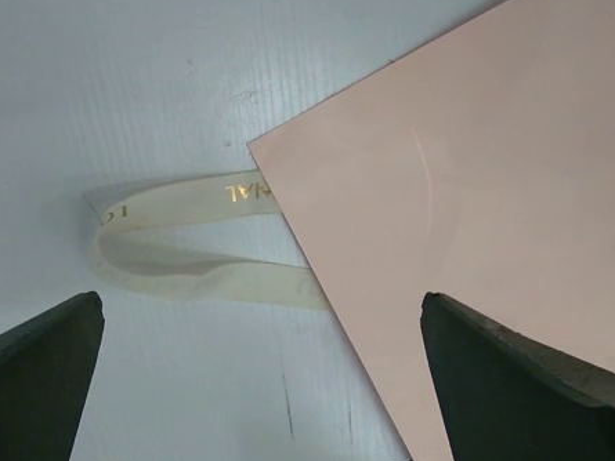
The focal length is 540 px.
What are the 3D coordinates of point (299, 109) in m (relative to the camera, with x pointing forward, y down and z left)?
(0.298, -0.066, 0.005)

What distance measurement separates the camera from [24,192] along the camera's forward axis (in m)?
0.27

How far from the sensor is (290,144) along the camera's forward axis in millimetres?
300

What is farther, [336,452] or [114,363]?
[336,452]

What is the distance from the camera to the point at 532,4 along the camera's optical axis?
31.9 centimetres

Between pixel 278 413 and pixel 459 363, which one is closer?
pixel 459 363

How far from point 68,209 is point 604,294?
357 mm

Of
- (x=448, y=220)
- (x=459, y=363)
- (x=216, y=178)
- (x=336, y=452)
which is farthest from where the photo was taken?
(x=336, y=452)

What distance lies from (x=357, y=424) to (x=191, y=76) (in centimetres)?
24.5

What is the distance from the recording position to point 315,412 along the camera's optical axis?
352mm

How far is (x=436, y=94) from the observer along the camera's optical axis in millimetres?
317

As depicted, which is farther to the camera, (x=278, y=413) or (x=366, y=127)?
(x=278, y=413)

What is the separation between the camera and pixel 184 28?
27.0 cm

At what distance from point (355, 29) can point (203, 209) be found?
127 millimetres

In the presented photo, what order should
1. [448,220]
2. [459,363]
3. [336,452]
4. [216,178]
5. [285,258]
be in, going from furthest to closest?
[336,452] > [448,220] > [285,258] > [216,178] > [459,363]

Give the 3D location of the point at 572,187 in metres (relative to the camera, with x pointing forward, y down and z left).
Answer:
(0.360, -0.028, -0.169)

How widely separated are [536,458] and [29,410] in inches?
3.57

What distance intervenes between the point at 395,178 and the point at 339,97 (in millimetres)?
59

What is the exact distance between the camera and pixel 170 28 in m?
0.27

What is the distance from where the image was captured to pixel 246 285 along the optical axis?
12.35 inches

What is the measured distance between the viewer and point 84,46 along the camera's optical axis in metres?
0.26

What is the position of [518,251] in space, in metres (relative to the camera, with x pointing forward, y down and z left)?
(0.361, 0.014, -0.136)

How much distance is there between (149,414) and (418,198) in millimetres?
207
